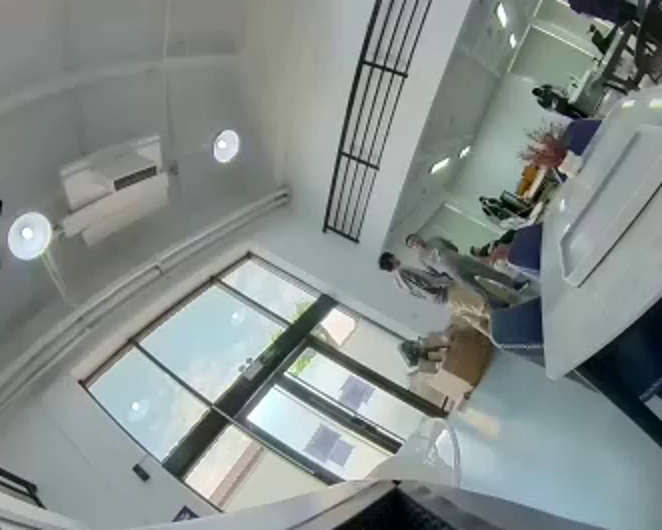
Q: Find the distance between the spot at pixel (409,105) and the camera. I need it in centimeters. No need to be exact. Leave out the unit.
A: 409
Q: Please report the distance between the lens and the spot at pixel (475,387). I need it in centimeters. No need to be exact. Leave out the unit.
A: 337
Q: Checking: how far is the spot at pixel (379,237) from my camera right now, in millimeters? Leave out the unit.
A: 5443
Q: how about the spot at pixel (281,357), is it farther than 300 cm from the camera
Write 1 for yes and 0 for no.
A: 1
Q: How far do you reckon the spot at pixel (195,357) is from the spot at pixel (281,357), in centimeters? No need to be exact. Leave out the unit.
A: 117
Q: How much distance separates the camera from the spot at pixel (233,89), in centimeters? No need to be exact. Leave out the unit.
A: 509
